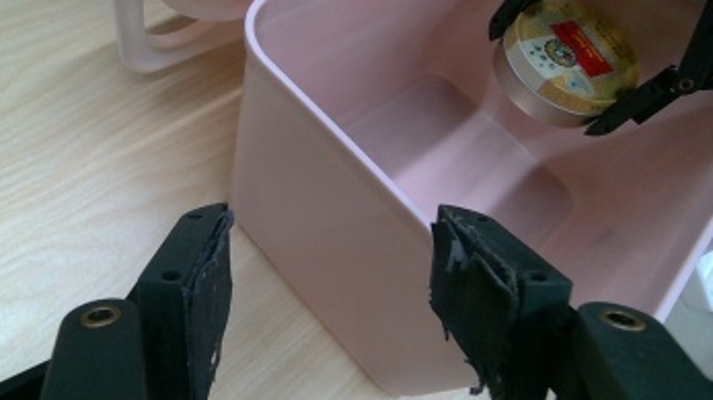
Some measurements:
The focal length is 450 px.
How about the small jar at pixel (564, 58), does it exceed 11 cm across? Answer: nope
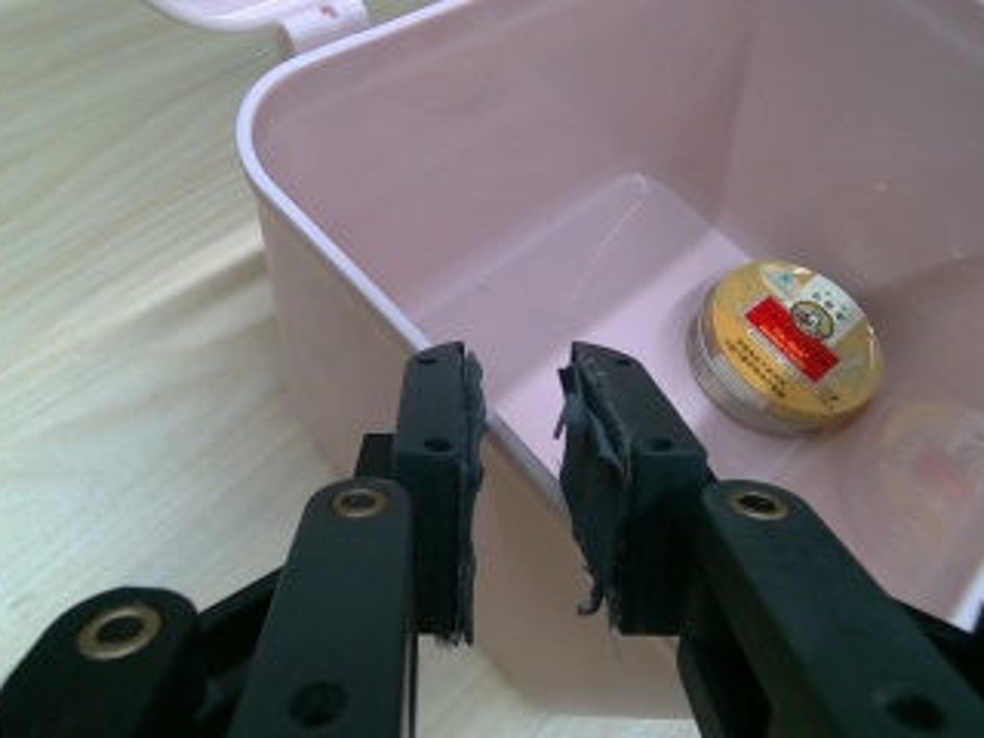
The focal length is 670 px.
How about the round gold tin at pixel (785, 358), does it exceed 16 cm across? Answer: nope
